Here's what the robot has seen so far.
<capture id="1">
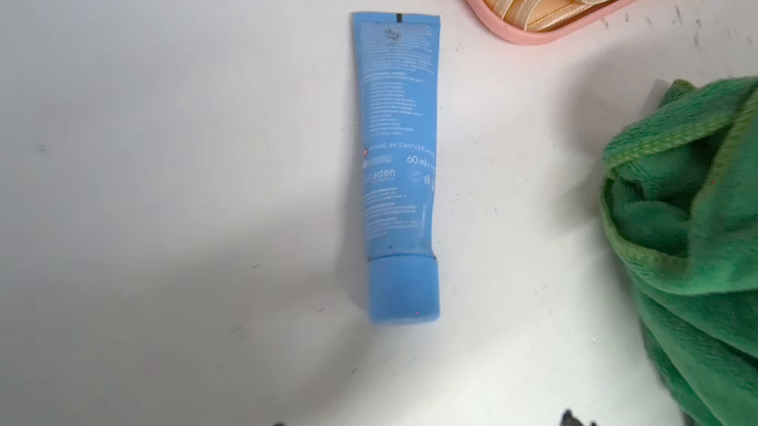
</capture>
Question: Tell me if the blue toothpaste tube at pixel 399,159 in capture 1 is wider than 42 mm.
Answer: no

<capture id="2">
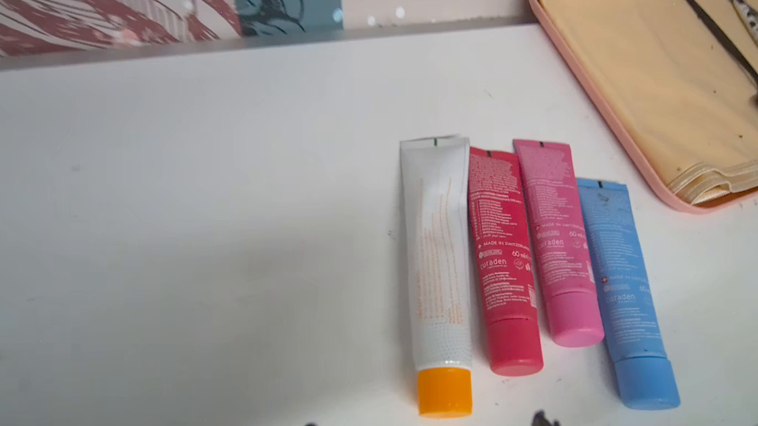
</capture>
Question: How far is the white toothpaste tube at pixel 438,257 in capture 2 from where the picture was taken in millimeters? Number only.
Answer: 215

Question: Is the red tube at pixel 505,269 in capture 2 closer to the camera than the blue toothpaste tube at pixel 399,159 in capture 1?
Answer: no

